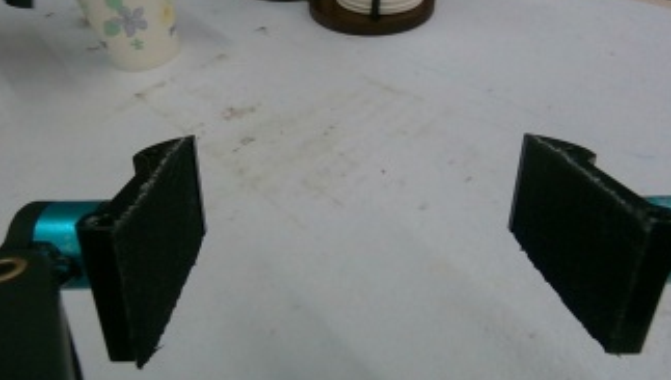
Q1. Any idea how far the cup at column 117, row 3 is from the surface at column 262, row 32? I need it in centimeters.
A1. Taking depth into account, the cup at column 117, row 3 and the surface at column 262, row 32 are 11.4 cm apart.

Q2. Please estimate how far the surface at column 374, row 21 lies from the surface at column 582, row 11. I need it in centimeters.
A2. The vector from the surface at column 374, row 21 to the surface at column 582, row 11 has a length of 17.3 cm.

Q3. Not the pixel distance, the real one: how far is the surface at column 665, row 146 from the surface at column 426, row 231? I need it in centimeters.
A3. Between the surface at column 665, row 146 and the surface at column 426, row 231, the distance is 15.0 cm.

Q4. I want to know how far the cup at column 117, row 3 is from the camera. I need it in centimeters.
A4. The photo places the cup at column 117, row 3 at a depth of 28.5 cm.

Q5. What's the camera depth reading for the surface at column 665, row 146? I need it in centimeters.
A5. The surface at column 665, row 146 has a depth from the camera of 25.2 cm.

Q6. Tell me the distance from the camera to the surface at column 428, row 30. I need it in centimeters.
A6. The depth of the surface at column 428, row 30 is 35.6 cm.

